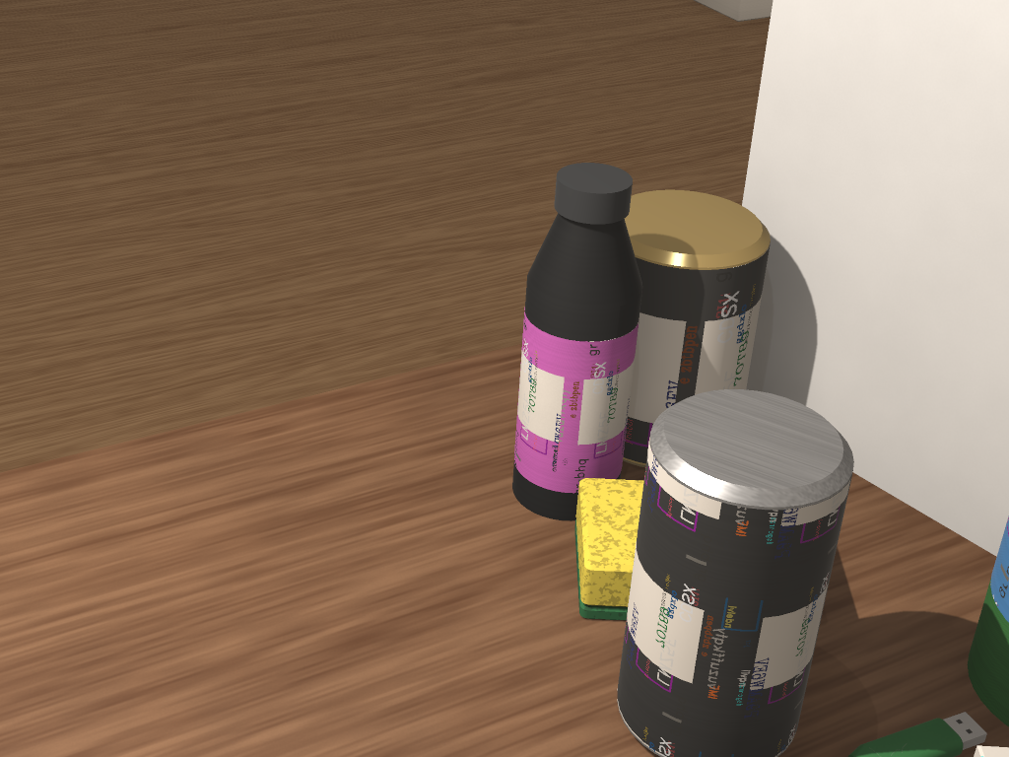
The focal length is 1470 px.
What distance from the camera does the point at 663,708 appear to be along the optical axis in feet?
1.648

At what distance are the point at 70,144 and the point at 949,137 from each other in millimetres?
2327

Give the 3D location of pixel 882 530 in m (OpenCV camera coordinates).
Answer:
(0.165, 0.066, 0.641)

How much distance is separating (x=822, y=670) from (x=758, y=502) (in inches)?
5.57

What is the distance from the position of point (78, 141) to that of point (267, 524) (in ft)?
7.325

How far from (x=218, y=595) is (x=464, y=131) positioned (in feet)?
7.617

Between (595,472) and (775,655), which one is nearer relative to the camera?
(775,655)

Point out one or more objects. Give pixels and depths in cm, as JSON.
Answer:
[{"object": "plug", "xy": [927, 739], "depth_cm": 52.1}]

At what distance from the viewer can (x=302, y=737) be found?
517 millimetres

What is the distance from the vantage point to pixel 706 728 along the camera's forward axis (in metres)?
0.498

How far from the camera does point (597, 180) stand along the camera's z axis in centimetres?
57.4

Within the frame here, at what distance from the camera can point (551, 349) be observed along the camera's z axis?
59.4 cm

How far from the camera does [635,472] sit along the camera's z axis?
66.8 cm

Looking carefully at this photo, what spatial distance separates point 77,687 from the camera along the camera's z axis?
0.532m

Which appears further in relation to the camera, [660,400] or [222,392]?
[222,392]

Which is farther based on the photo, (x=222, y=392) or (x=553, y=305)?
(x=222, y=392)

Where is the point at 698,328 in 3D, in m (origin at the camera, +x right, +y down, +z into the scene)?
(0.083, -0.021, 0.628)

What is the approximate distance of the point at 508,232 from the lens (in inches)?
96.91
